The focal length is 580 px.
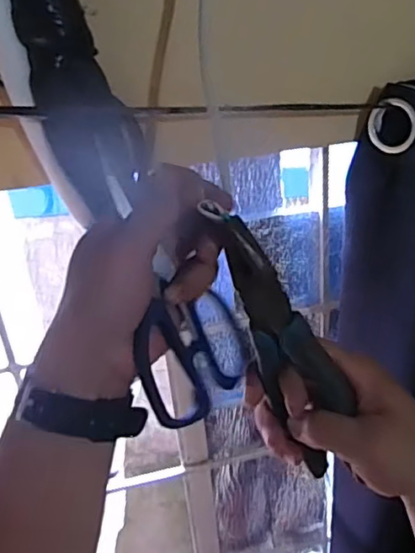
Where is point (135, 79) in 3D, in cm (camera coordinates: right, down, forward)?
(-6.4, -17.7, 52.1)

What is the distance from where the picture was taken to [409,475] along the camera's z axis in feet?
1.155

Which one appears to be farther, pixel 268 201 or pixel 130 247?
pixel 268 201

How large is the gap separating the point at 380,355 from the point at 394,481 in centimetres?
28.7

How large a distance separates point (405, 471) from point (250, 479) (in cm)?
59.8

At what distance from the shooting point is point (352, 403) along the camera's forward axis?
0.366 m

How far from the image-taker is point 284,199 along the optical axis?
2.286ft

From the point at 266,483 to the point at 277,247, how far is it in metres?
0.416

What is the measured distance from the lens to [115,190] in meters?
0.345

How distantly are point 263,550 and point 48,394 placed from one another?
31.16 inches

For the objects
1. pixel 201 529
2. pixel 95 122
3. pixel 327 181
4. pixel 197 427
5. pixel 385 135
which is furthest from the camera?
pixel 201 529

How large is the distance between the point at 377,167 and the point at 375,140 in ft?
0.087

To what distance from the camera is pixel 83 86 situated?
483mm

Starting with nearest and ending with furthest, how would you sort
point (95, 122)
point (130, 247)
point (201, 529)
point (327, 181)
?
point (130, 247) < point (95, 122) < point (327, 181) < point (201, 529)

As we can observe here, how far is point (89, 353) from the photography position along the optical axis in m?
0.347

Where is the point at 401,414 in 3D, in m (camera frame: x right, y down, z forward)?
(0.121, 0.085, 0.359)

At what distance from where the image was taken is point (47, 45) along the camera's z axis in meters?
0.455

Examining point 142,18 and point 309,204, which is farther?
point 309,204

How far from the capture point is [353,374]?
370 millimetres

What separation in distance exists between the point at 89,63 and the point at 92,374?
26.9 centimetres

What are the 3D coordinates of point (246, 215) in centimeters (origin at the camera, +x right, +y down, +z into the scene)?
(4.8, -7.4, 69.9)

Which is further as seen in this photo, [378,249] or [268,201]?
[268,201]

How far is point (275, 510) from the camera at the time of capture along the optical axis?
96.2 cm
